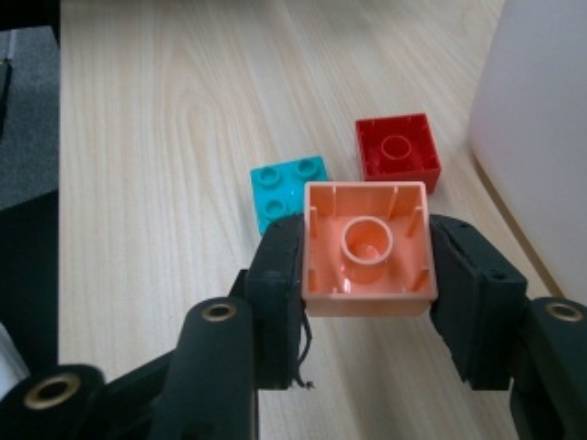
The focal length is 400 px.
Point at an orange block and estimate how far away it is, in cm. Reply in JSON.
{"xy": [367, 263], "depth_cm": 9.2}
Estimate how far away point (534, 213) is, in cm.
14.8
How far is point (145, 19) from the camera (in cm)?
25.2
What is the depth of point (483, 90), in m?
0.157
